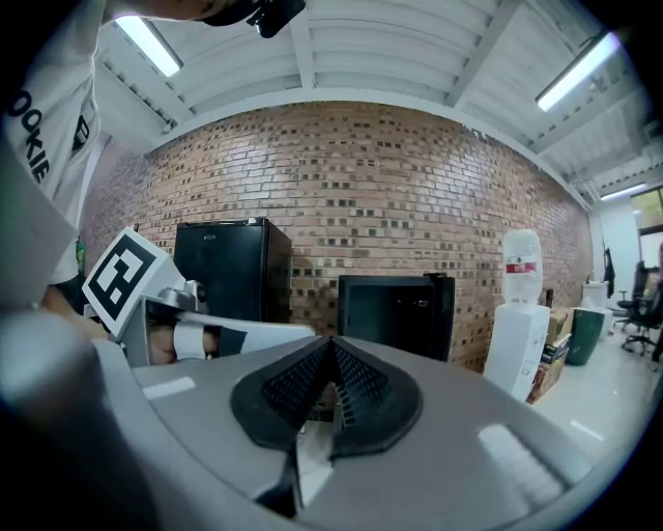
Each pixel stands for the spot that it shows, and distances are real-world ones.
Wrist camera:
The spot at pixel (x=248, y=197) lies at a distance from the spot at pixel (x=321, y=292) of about 77.8 cm.
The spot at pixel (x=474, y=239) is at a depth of 84.8 cm.
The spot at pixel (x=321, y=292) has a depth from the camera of 86.3 cm.
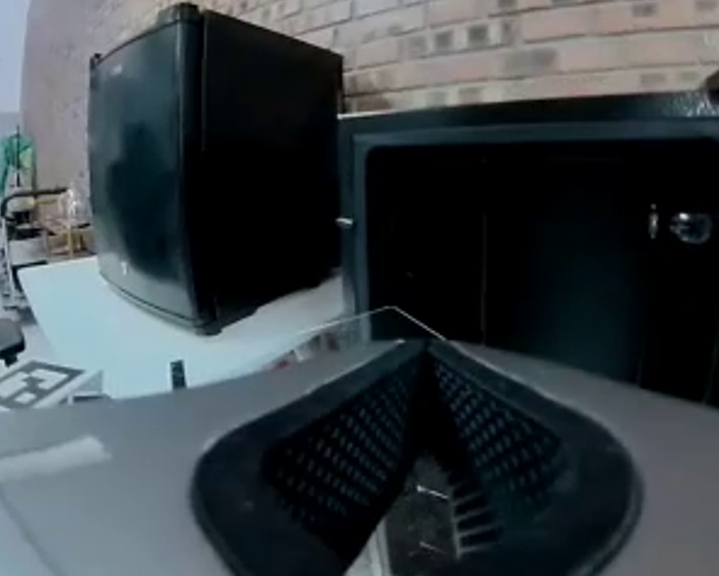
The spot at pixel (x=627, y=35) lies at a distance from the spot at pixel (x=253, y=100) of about 61.5 cm.
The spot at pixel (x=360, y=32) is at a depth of 66.4 cm.
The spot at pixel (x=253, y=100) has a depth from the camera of 52.5 cm.
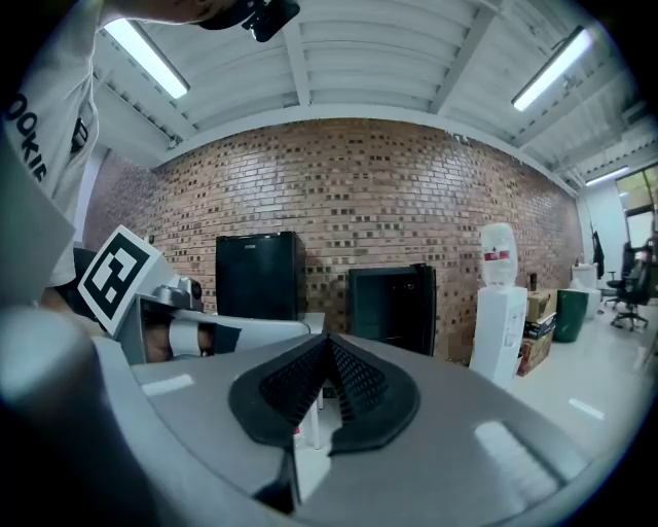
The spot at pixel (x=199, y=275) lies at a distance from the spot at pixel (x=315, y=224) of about 110.0 cm.
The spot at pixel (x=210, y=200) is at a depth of 116.7 cm.
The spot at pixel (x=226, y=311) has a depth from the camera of 64.4 cm.
